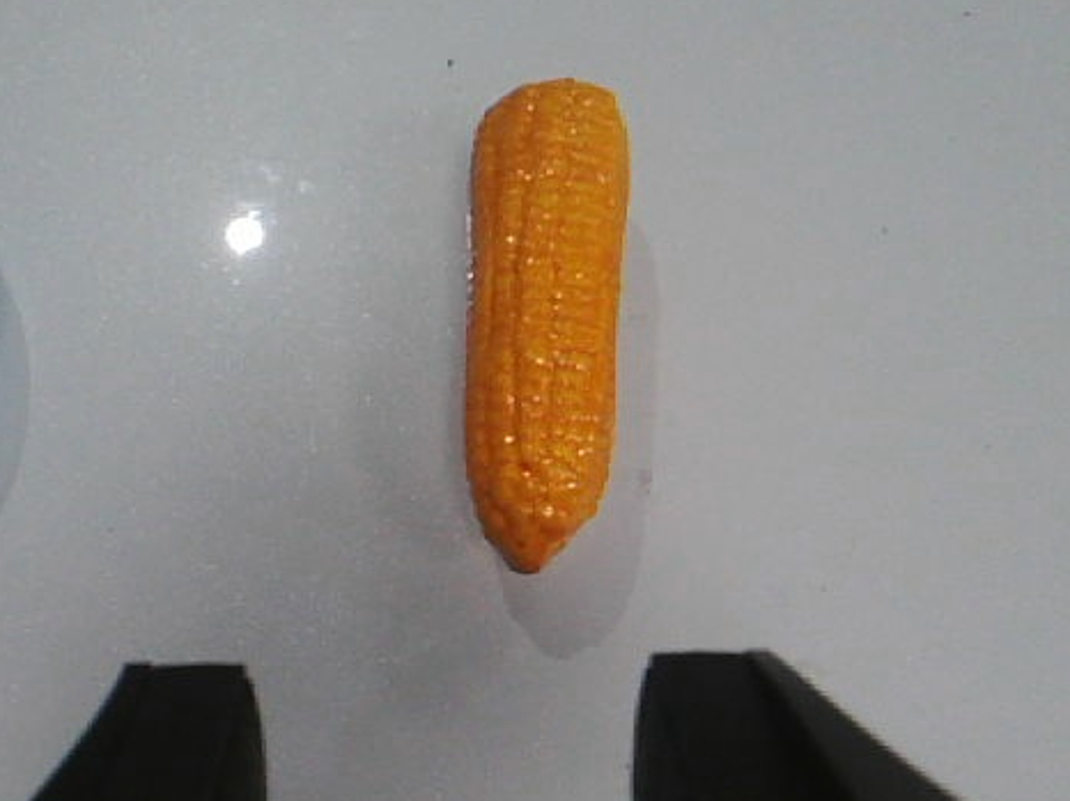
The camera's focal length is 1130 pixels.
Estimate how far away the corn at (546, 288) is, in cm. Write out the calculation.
True size ≈ 13.1 cm
Endpoints: (538, 568), (553, 82)
Size in the image = √((553 - 538)² + (568 - 82)²) = 486 px
Distance = focal length · true size / size in the image = 1130 · 13.1 / 486 = 30.5 cm
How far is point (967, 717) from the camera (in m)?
0.285
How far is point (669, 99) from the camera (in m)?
0.354
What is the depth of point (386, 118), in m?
0.356
